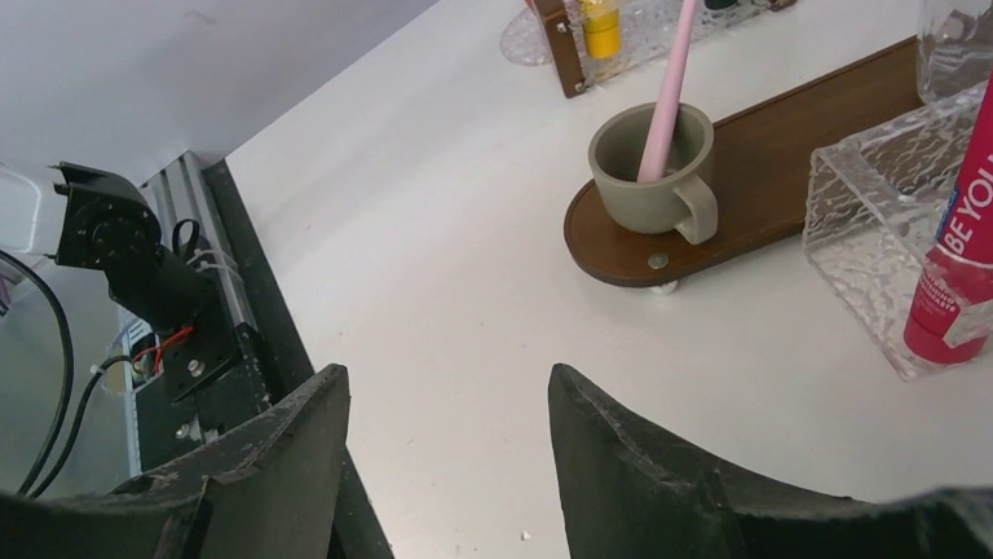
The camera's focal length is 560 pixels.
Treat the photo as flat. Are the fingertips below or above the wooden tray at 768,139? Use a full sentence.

The fingertips appear below the wooden tray at 768,139 in the photo.

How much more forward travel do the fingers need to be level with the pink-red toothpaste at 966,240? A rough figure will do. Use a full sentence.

Moving straight along its axis, the tool tip reaches the level of the pink-red toothpaste at 966,240 after 7 centimetres.

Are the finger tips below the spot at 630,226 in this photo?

Yes.

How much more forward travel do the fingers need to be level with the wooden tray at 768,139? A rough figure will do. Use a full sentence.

Moving straight along its axis, the tool tip reaches the level of the wooden tray at 768,139 after 21 centimetres.

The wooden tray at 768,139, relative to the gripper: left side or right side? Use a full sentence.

Aligning the TCP with the wooden tray at 768,139 requires a shift to the right.

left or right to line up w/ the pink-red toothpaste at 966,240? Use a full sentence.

Horizontally, the pink-red toothpaste at 966,240 is offset from the gripper to the right.

